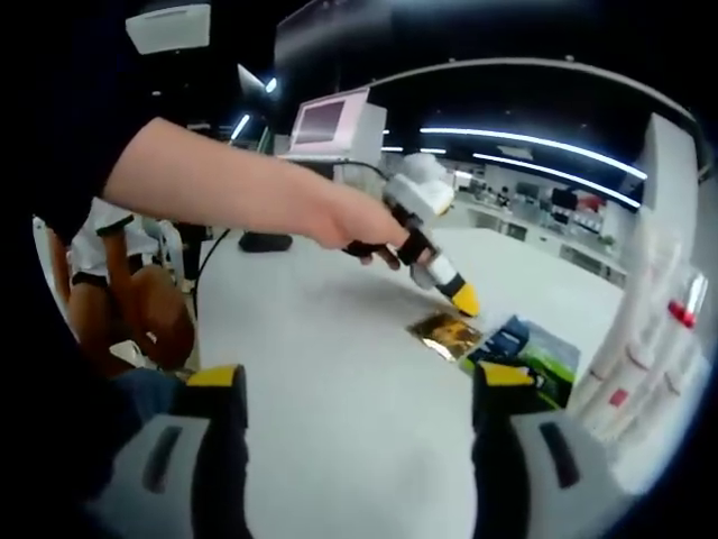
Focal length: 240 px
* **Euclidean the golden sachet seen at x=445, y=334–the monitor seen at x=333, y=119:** 702 millimetres
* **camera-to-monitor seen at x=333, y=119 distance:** 645 millimetres
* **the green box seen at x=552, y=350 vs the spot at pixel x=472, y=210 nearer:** The green box seen at x=552, y=350
